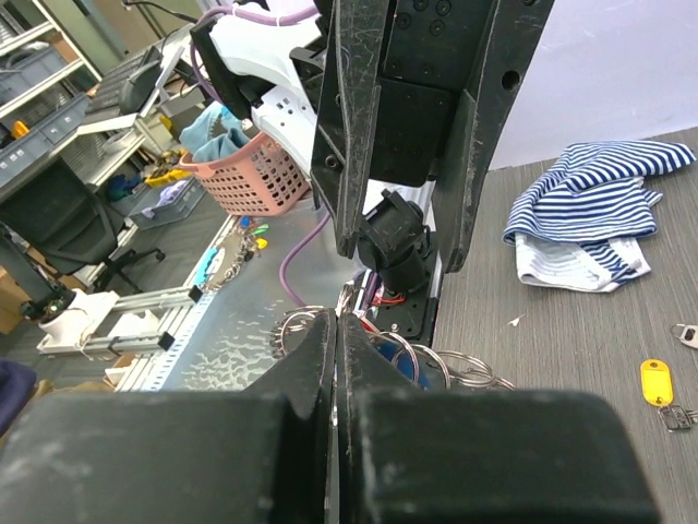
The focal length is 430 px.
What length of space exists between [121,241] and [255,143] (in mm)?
3059

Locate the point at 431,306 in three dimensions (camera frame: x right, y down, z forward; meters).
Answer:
(0.120, 0.053, 0.582)

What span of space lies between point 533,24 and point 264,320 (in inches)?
24.72

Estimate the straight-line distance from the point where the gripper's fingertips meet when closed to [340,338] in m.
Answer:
0.037

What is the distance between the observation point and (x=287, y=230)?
0.910 meters

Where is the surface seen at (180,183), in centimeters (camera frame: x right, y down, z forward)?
(-137.2, -69.9, 360.3)

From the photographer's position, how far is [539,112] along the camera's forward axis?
0.705 metres

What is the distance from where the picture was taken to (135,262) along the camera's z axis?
330.0 centimetres

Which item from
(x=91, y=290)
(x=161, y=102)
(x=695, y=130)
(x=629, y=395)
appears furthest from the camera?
(x=91, y=290)

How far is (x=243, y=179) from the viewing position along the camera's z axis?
89.4 cm

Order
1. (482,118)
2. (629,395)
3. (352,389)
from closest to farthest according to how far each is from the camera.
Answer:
(352,389) < (482,118) < (629,395)

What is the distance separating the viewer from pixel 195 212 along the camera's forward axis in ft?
11.349

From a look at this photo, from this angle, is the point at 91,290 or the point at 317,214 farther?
the point at 91,290

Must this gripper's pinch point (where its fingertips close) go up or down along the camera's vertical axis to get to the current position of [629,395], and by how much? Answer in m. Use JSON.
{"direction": "down", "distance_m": 0.104}

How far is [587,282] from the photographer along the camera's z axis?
0.493 m

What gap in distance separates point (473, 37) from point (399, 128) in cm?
5.0

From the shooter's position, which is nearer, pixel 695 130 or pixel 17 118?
pixel 695 130

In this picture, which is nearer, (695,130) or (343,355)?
(343,355)

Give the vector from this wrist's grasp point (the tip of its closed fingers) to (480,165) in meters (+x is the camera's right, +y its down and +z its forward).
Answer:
(0.055, -0.057, 0.014)

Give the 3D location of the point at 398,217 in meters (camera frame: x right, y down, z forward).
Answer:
(0.068, -0.060, 0.529)

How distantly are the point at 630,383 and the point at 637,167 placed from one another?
0.962 feet

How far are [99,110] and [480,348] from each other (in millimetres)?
807

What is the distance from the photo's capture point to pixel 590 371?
1.415ft

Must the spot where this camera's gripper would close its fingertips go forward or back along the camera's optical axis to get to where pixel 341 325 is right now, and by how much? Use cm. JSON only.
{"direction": "back", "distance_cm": 2.4}

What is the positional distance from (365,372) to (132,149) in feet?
14.710

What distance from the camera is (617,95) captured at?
0.651m

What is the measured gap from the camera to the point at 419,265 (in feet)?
1.937
